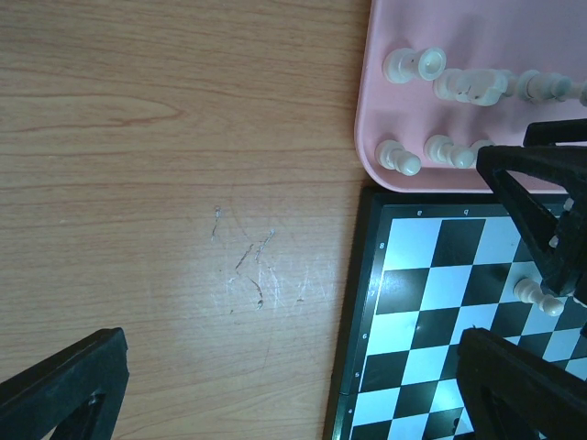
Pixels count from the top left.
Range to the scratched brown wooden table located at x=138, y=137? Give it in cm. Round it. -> 17 centimetres
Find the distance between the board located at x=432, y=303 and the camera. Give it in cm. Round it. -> 23 centimetres
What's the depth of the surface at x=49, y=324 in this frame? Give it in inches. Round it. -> 7 inches
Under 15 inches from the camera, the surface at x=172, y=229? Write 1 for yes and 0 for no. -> 1
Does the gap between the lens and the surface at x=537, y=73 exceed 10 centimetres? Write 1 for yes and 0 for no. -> 1
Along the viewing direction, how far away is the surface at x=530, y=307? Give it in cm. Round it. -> 26 centimetres
